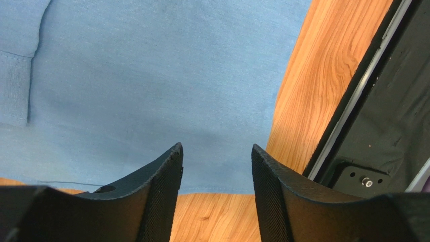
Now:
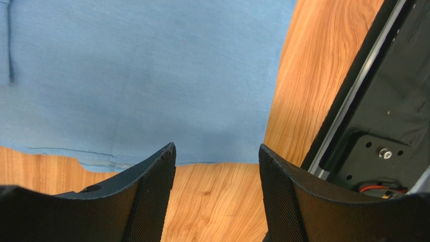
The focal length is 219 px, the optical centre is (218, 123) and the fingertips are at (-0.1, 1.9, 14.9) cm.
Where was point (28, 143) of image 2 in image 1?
[38, 177]
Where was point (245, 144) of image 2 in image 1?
[243, 176]
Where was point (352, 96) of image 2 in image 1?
[338, 129]
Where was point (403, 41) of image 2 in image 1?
[381, 86]
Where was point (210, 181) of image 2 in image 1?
[209, 207]
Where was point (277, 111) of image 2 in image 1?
[272, 144]
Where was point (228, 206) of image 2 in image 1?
[225, 229]
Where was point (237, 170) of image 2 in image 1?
[234, 197]
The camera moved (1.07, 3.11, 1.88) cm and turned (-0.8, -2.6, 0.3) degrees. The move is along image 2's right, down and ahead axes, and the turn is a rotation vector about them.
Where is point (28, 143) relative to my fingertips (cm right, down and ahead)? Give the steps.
Match in image 1: (38, 177)
Lens distortion: small
Corrected for the turn = (38, 177) rotated by (0.8, 2.6, -0.3) degrees = (55, 173)
Shift in y = 173 - 143 = 30 px
Pixels from centre = 173 - 123 = 50 px
Depth = (focal length · move down - pixels from centre · move ahead) / shift = (219 · 3.11 - 50 · 1.88) / 30 = (681.09 - 94) / 30 = 587.09 / 30 = 19.6 cm
Right of the camera ≈ -17.3 cm
Down from the camera ≈ 1.9 cm
Offset = (right, down, depth) - fingertips = (-17.3, 1.9, 19.6) - (-0.1, 1.9, 14.9) = (-17.2, 0.0, 4.7) cm
Is that point where the fingertips would close? no
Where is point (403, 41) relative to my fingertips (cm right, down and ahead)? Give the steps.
Match in image 1: (381, 86)
Lens distortion: small
Corrected for the turn = (381, 86) rotated by (0.8, 2.6, -0.3) degrees = (397, 81)
Shift in y = 81 - 41 = 40 px
Pixels from centre = 81 - 123 = -42 px
Depth = (focal length · move down - pixels from centre · move ahead) / shift = (219 · 3.11 - (-42) · 1.88) / 40 = (681.09 - (-78.96)) / 40 = 760.05 / 40 = 19.0 cm
Right of the camera ≈ 16.3 cm
Down from the camera ≈ -7.2 cm
Offset = (right, down, depth) - fingertips = (16.3, -7.2, 19.0) - (-0.1, 1.9, 14.9) = (16.4, -9.1, 4.1) cm
Is that point where the fingertips would close? no
